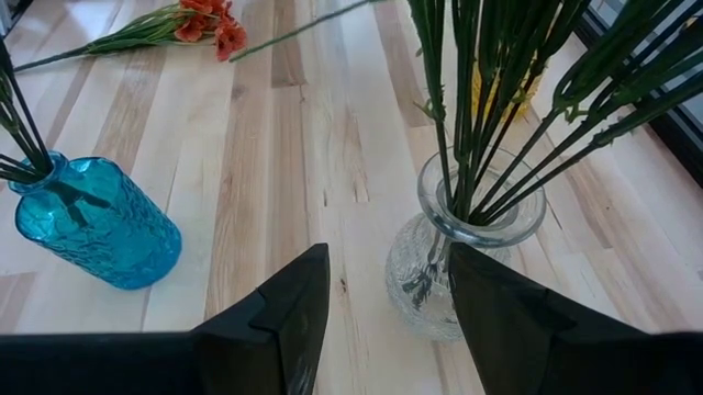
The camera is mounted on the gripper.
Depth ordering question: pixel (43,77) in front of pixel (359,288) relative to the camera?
Nope
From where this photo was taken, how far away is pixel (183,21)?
0.44 meters
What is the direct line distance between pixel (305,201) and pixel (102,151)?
0.22 meters
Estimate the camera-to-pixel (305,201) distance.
0.31 meters
